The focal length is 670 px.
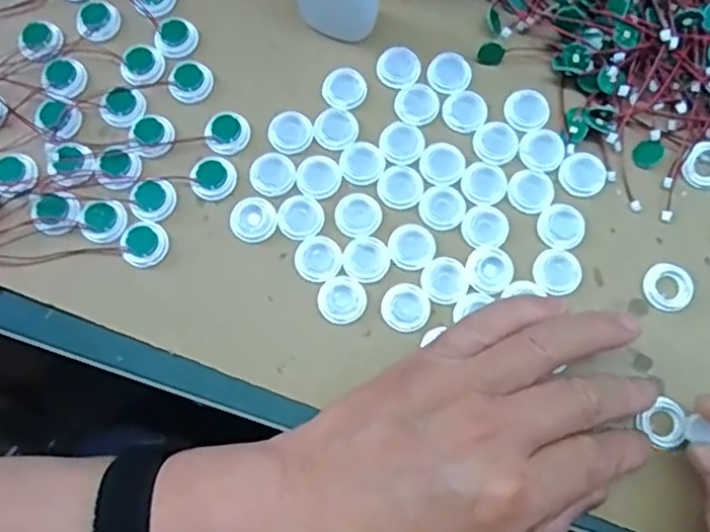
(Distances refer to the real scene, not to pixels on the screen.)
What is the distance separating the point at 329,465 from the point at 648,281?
17.7 cm

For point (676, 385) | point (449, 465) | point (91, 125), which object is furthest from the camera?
point (91, 125)

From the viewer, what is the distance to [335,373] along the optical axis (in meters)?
0.316

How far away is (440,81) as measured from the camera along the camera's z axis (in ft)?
1.149

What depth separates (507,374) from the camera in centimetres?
27.0

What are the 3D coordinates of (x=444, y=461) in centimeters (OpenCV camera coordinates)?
(3.3, 7.3, 24.9)

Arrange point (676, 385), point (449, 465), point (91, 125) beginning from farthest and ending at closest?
1. point (91, 125)
2. point (676, 385)
3. point (449, 465)

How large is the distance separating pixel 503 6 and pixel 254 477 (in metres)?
0.270

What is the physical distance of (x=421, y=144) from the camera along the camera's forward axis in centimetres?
34.3

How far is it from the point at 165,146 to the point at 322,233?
0.305 ft

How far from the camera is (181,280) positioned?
328 millimetres

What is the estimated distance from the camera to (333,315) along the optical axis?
1.052ft

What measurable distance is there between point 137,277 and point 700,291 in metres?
0.274

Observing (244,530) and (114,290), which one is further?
(114,290)

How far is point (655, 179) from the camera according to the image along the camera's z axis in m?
0.336

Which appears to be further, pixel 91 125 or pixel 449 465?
pixel 91 125

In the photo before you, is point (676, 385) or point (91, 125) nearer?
point (676, 385)

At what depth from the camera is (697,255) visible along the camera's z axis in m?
0.327

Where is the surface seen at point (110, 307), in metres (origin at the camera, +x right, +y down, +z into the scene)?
(-0.119, 0.020, 0.326)

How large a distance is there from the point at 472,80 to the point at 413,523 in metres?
0.222

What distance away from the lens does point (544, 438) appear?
259 mm

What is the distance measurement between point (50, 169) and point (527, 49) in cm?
25.2

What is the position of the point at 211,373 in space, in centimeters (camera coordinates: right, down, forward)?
(-6.9, 5.1, 31.9)
